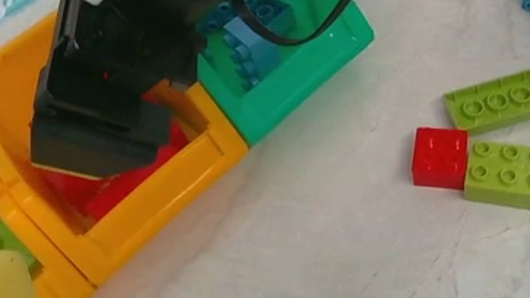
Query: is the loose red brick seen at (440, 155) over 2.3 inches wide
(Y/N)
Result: N
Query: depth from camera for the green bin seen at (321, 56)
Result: 15.5 inches
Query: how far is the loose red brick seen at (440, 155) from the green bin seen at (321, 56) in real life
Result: 4.1 inches
